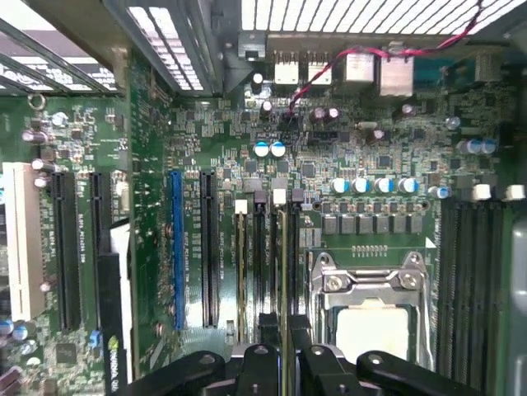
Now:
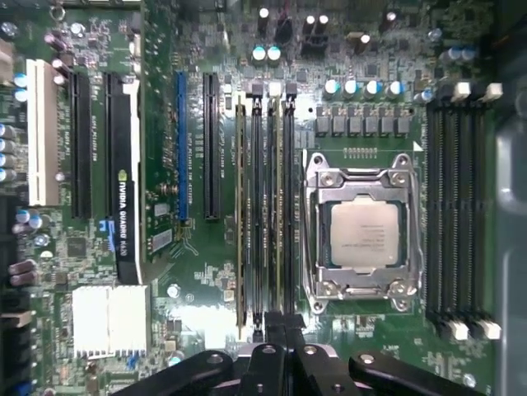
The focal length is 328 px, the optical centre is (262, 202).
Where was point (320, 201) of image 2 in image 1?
[326, 307]
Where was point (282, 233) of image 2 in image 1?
[285, 337]
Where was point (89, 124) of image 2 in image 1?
[75, 225]
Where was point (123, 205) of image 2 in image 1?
[114, 374]
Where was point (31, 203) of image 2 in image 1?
[14, 317]
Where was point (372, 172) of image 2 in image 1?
[382, 273]
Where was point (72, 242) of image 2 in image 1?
[61, 349]
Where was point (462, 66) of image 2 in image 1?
[480, 156]
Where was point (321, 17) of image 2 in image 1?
[331, 111]
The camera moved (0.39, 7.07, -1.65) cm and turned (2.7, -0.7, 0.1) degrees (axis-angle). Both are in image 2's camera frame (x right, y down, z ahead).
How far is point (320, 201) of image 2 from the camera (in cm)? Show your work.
Same point in image 1: (326, 307)
Lens distortion: small
Without the rotation = (326, 307) rotated by (-2.7, 0.7, -0.1) degrees = (331, 324)
Parallax in y = 324 - 201 = 123 px
Pixels from centre = 324 - 202 = 122 px
Depth = (focal length * move down - pixels from centre * move ahead) / parallax = (328 * 7.07 - 122 * (-1.65)) / 123 = (2318.96 - (-201.3)) / 123 = 2520.26 / 123 = 20.5 cm
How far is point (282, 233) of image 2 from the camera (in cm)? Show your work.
Same point in image 1: (285, 337)
Lens distortion: small
Without the rotation = (285, 337) rotated by (-2.7, 0.7, -0.1) degrees = (290, 356)
Parallax in y = 356 - 233 = 123 px
Pixels from centre = 356 - 202 = 154 px
Depth = (focal length * move down - pixels from centre * move ahead) / parallax = (328 * 7.07 - 154 * (-1.65)) / 123 = (2318.96 - (-254.1)) / 123 = 2573.06 / 123 = 20.9 cm
